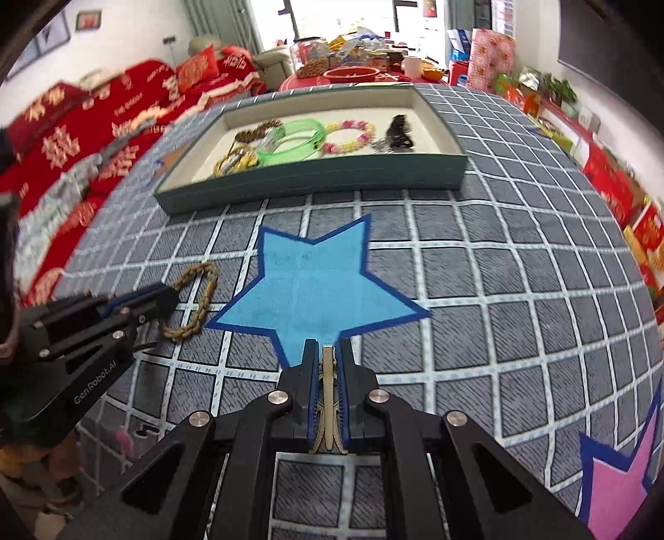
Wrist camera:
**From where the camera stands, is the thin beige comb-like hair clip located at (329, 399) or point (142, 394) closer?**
the thin beige comb-like hair clip located at (329, 399)

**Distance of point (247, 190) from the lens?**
7.9 inches

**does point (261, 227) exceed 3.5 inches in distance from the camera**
yes

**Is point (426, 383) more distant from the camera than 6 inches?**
no

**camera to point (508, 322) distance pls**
4.9 inches

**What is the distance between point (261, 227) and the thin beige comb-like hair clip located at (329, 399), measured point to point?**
5.4 inches

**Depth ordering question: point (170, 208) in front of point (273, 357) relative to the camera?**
no

